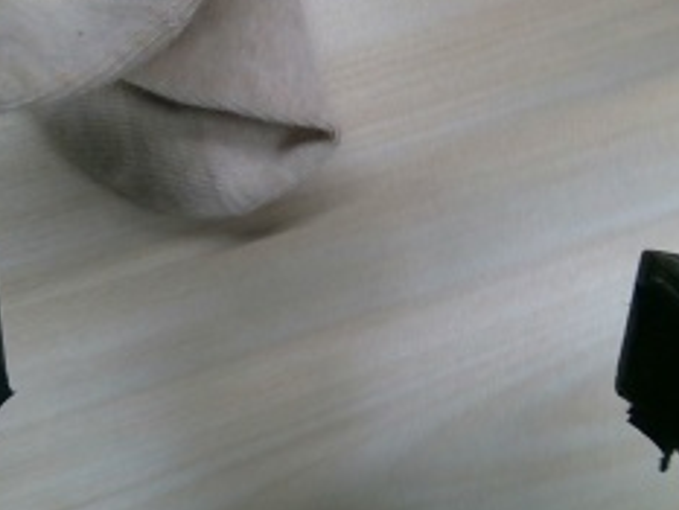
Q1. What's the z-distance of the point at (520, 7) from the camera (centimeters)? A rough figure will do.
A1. about 16 centimeters

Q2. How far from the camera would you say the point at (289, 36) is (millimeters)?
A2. about 147 millimeters

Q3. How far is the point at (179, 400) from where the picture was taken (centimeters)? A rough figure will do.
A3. about 14 centimeters

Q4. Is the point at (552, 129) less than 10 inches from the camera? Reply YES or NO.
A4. YES

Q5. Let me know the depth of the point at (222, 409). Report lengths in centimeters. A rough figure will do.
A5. about 15 centimeters

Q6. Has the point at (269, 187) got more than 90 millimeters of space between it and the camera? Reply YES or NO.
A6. YES

